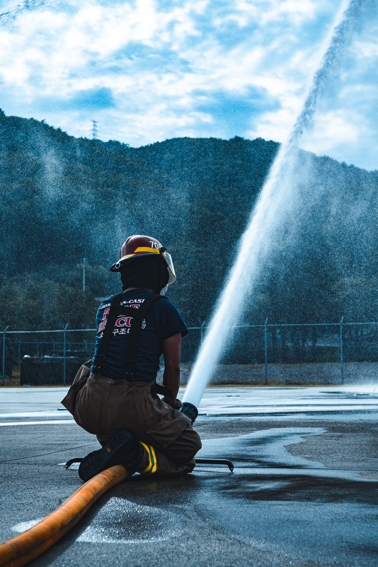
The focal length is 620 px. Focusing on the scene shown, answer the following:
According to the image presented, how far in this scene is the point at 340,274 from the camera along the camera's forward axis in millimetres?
54031

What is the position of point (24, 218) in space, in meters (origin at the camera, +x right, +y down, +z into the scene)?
(-17.86, -7.05, 67.75)

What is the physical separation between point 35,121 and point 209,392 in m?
71.8

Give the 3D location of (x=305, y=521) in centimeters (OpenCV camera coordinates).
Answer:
(41, 83, 218)

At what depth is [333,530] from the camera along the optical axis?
6.75 feet

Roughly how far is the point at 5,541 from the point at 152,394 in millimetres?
1257

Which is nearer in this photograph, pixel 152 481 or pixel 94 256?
pixel 152 481

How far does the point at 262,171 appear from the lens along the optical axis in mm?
78562

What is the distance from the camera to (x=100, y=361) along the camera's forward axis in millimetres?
3127

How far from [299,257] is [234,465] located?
54376 mm

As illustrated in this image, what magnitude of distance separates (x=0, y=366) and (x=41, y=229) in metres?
45.7

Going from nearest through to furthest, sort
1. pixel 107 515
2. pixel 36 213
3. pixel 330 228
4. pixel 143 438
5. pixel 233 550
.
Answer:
pixel 233 550 → pixel 107 515 → pixel 143 438 → pixel 330 228 → pixel 36 213

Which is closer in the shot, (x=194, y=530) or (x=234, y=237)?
(x=194, y=530)

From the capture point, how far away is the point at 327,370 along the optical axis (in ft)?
92.9

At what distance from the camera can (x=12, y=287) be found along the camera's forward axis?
1864 inches

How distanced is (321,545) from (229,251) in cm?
5447

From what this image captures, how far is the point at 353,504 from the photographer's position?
8.11ft

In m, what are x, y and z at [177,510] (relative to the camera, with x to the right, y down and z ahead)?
(-0.04, 0.87, 2.38)

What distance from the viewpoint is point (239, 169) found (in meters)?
78.2

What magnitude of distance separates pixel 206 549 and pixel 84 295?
41.4m

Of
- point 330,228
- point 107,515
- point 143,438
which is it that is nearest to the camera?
point 107,515

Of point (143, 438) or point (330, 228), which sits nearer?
point (143, 438)

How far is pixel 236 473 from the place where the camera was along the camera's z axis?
3.44 metres
